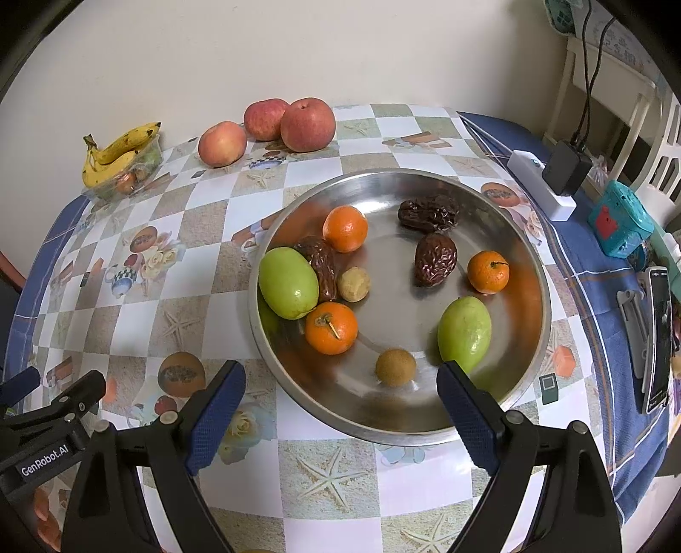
How far from the camera would you say the steel bowl is?
a: 166mm
b: 85mm
c: 325mm
d: 43mm
a
Could you tell me the width of the green fruit seen at (x=287, y=281)?
a: 9mm
b: 38mm
c: 18mm
b
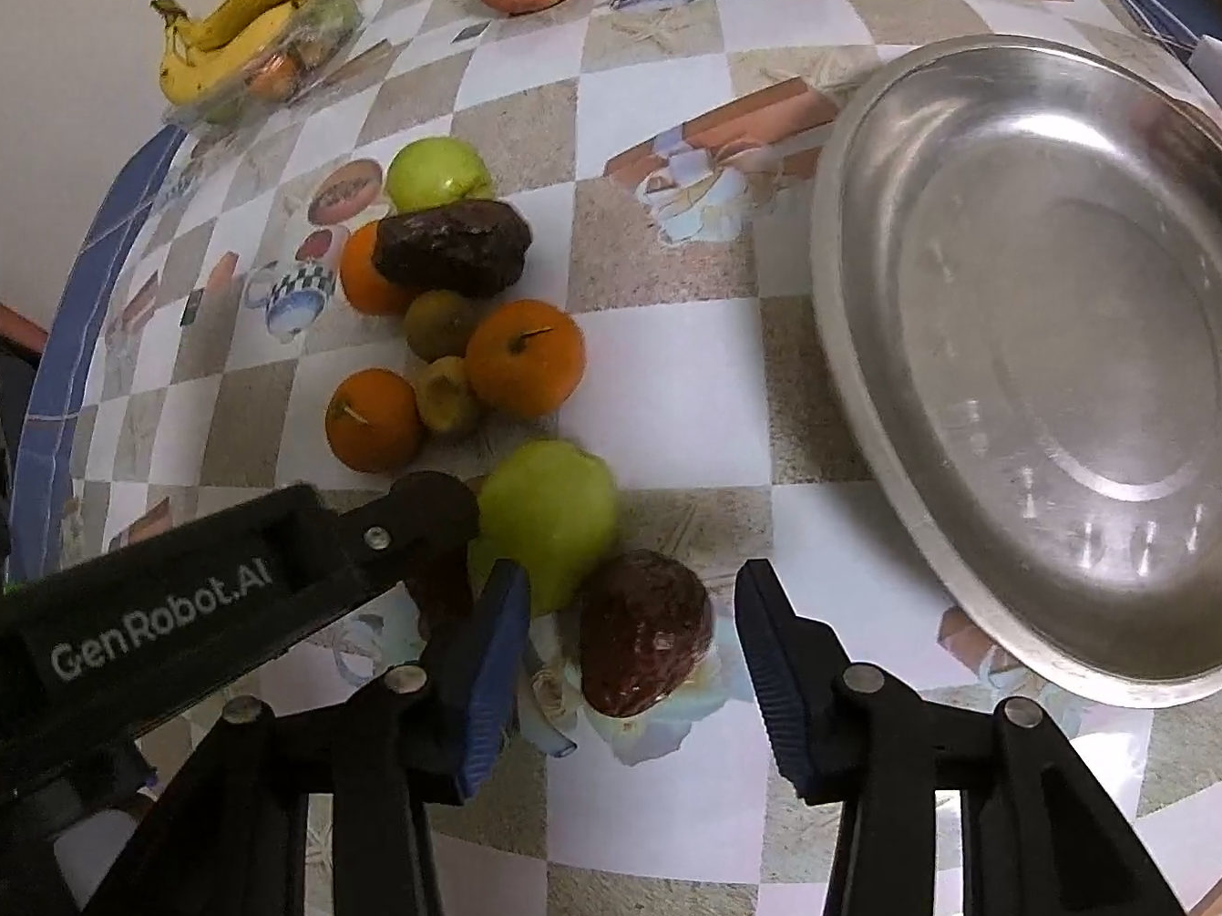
How far from the camera would you say the steel plate is?
a: 65mm
b: 31mm
c: 139mm
d: 14mm
c
Could you tell me the width of the dark fruit seen at (x=647, y=616)?
a: 20mm
b: 33mm
c: 86mm
d: 53mm
b
